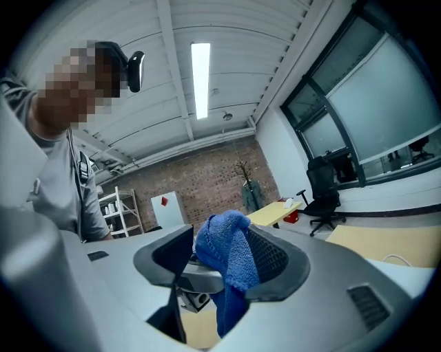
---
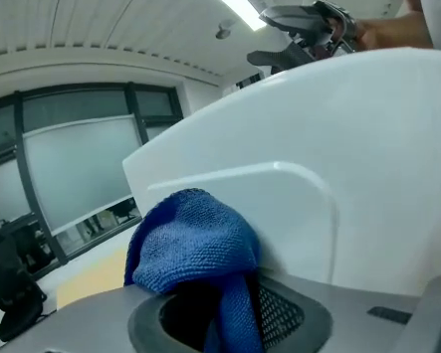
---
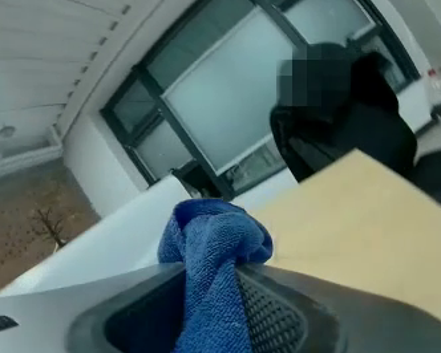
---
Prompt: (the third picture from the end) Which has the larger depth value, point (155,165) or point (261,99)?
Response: Point (155,165).

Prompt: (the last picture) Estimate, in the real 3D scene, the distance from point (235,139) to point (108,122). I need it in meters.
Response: Around 2.00 m.

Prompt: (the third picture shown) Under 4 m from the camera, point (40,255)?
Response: Yes.

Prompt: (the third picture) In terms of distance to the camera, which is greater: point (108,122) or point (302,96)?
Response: Point (108,122).

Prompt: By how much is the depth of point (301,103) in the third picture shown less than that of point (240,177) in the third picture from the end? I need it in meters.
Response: 2.19 m.

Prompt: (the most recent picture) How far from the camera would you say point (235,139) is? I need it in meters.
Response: Around 2.44 m.

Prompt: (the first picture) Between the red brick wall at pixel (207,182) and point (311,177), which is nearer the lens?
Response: Point (311,177).

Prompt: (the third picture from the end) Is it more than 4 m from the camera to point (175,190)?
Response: No.

